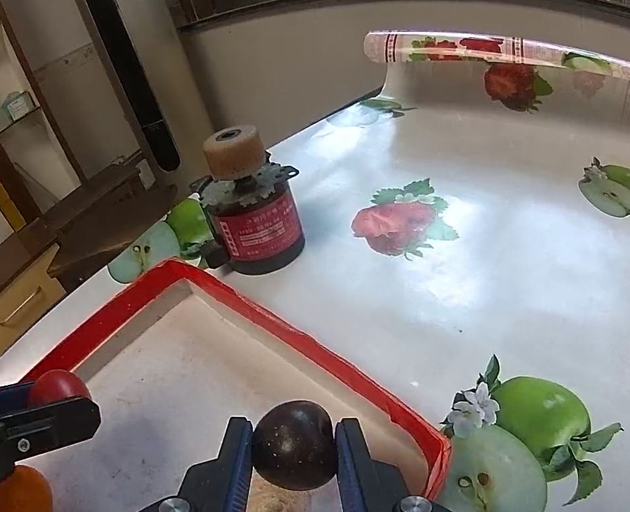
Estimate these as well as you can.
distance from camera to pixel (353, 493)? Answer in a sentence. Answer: In camera coordinates, pixel (353, 493) has a depth of 3.2 inches.
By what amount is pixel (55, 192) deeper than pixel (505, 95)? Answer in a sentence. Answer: Depth-wise, pixel (55, 192) exceeds pixel (505, 95) by 53.1 inches.
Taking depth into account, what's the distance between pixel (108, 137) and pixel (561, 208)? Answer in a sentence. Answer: Pixel (561, 208) lies at a distance from pixel (108, 137) of about 81.4 inches.
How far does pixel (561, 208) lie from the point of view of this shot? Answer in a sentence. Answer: The depth of pixel (561, 208) is 10.2 inches.
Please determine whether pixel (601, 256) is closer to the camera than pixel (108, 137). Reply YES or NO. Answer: YES
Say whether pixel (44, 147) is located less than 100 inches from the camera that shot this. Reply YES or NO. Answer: YES
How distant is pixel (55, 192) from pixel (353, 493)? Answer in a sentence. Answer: Taking depth into account, pixel (353, 493) and pixel (55, 192) are 83.7 inches apart.
